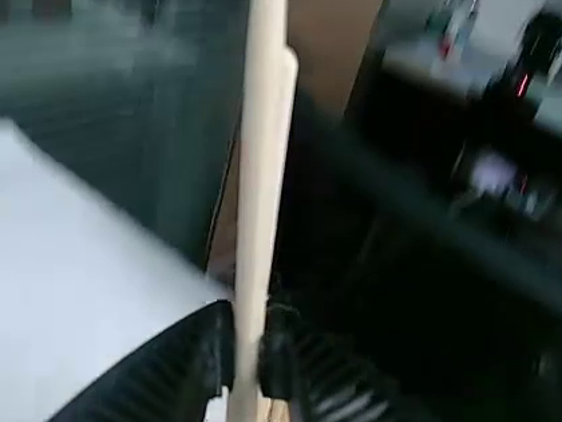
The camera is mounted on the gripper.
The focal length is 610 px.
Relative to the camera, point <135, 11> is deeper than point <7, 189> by 6.7 in.
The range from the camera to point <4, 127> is 28.8 in.
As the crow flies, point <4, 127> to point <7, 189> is 4.8 in.
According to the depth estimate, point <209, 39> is 37.1 in from the camera.
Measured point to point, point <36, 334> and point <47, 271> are 3.2 in apart.
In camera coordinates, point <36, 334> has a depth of 19.8 in.
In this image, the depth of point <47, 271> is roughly 22.3 in.
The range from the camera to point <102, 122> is 33.4 in.
